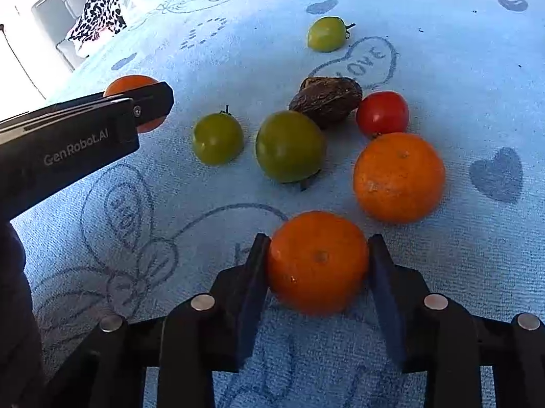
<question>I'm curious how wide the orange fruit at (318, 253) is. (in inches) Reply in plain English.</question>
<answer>The orange fruit at (318, 253) is approximately 1.4in in width.</answer>
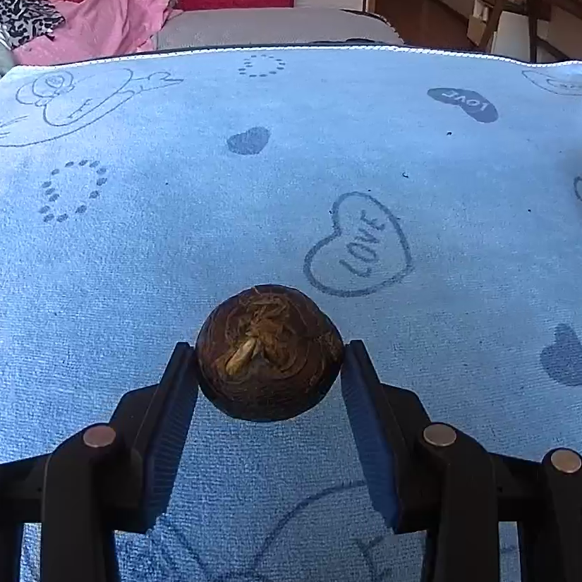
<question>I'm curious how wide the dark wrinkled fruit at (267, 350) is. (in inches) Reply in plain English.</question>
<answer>The dark wrinkled fruit at (267, 350) is approximately 1.6in in width.</answer>
